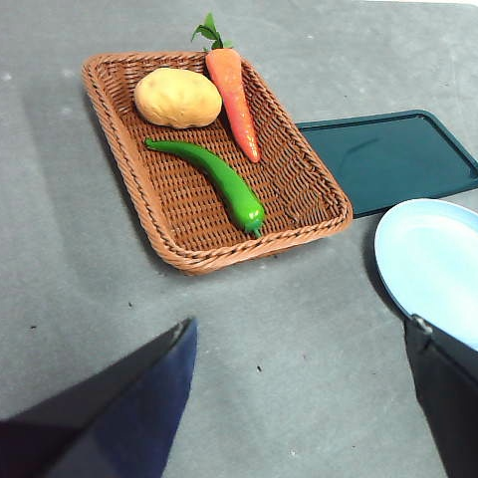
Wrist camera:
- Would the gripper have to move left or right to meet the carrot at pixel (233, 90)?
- left
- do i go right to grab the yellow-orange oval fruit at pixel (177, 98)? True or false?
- false
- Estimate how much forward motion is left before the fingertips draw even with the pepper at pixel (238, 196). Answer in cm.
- 32.2 centimeters
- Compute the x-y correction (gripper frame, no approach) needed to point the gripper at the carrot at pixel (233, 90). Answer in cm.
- 8.0 centimeters to the left, 5.0 centimeters up
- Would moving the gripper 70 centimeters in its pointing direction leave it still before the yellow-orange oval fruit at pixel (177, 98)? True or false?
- false
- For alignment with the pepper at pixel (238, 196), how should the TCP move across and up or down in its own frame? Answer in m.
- 0.064 meters to the left, 0.044 meters down
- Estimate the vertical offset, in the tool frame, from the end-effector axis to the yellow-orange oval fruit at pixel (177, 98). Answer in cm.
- 4.4 centimeters up
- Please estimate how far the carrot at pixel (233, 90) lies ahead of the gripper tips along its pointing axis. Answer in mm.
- 435 millimeters
